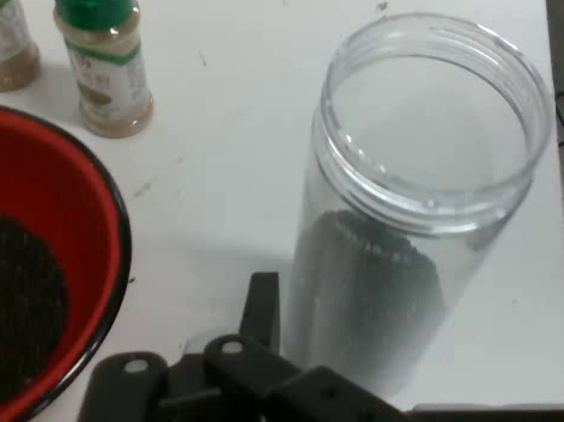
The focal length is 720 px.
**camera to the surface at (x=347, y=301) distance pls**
24.0 cm.

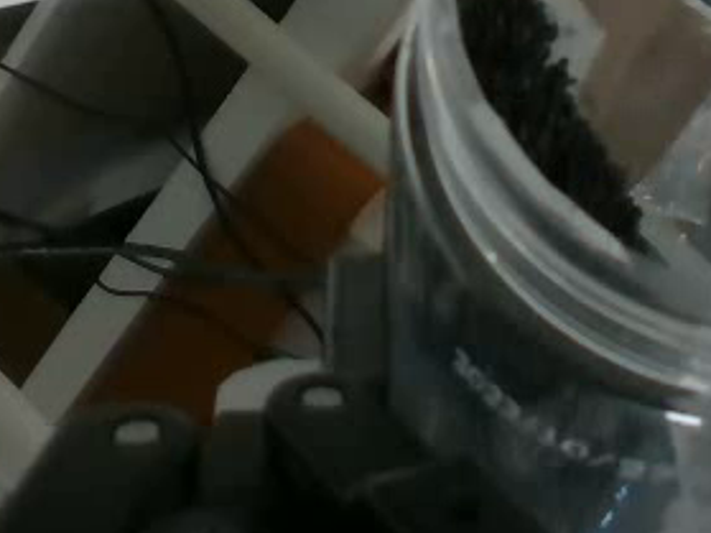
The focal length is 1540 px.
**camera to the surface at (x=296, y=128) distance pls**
131.5 cm.

